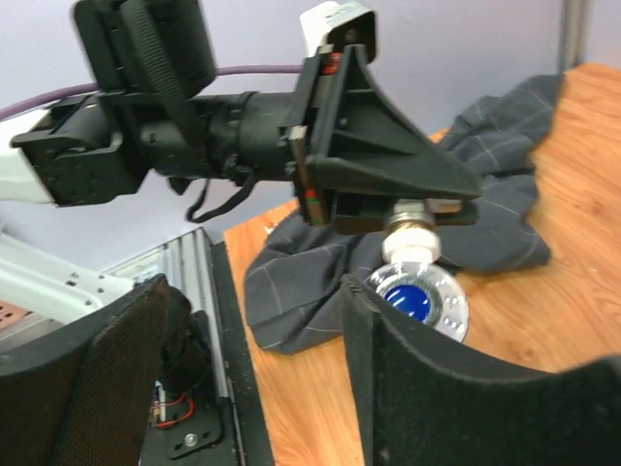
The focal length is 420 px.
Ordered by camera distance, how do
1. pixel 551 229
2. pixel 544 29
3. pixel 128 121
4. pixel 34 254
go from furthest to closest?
pixel 544 29, pixel 551 229, pixel 34 254, pixel 128 121

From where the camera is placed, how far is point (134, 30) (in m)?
0.20

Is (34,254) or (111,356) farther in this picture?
(34,254)

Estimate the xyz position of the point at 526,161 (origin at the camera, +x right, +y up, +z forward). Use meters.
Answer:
(0.286, 0.095, 0.581)

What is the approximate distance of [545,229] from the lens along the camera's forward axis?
0.54 metres

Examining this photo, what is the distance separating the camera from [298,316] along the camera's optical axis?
19.80 inches

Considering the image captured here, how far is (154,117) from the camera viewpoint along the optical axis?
25.9 centimetres

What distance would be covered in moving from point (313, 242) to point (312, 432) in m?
0.26

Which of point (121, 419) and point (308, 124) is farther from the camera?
point (308, 124)

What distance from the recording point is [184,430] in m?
0.47

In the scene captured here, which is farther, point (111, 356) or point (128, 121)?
point (128, 121)

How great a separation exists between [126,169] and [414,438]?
0.24 meters

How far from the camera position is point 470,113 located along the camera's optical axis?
0.72 metres

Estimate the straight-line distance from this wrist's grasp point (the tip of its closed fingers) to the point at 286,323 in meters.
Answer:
0.37

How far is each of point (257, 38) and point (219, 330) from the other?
425mm

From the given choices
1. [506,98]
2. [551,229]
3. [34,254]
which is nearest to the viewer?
[34,254]

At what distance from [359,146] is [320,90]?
5.0cm

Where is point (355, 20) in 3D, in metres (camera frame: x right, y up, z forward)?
(0.030, 0.143, 0.282)

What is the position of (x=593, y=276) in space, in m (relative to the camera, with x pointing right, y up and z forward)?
(0.302, -0.046, 0.474)

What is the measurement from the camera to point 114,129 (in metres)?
0.26

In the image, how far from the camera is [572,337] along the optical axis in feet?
1.42

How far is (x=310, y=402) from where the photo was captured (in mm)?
461

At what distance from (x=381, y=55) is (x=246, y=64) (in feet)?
0.71

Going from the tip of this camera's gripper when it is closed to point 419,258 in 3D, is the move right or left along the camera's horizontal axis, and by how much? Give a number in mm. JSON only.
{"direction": "right", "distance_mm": 71}

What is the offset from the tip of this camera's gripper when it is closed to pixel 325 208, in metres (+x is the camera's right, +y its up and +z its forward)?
(0.028, 0.033, 0.093)

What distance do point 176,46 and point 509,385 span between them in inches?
9.12

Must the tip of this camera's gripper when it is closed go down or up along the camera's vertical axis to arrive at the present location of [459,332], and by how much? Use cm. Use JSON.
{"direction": "down", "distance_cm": 2.3}
